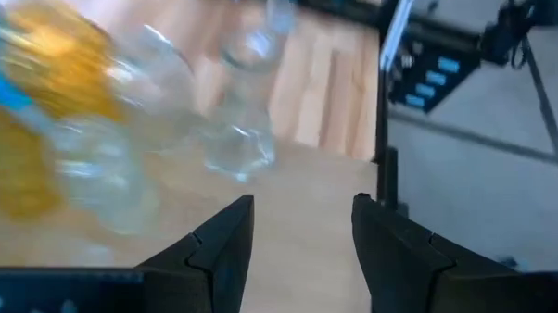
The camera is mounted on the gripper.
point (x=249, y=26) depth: 0.570 m
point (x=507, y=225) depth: 1.492 m
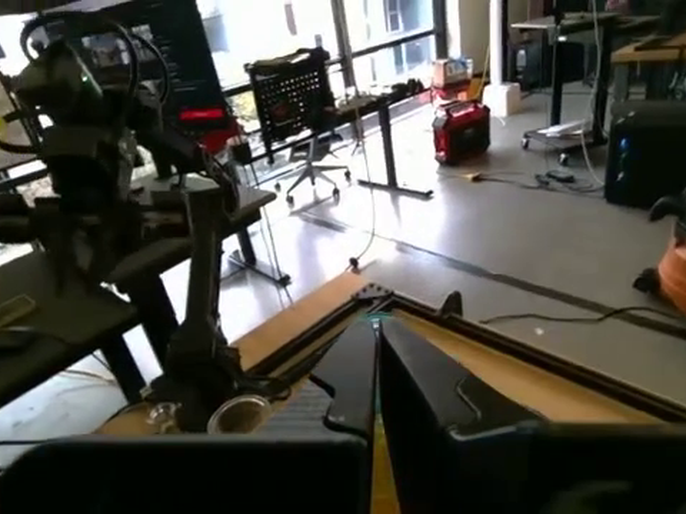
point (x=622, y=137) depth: 2.744 m
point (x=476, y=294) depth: 2.314 m
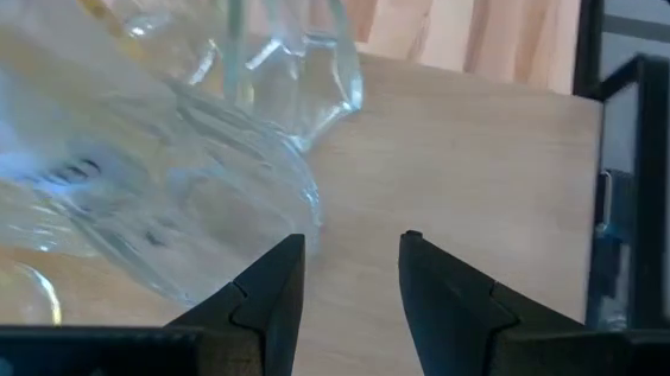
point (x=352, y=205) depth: 0.165 m
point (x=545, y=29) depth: 0.356 m
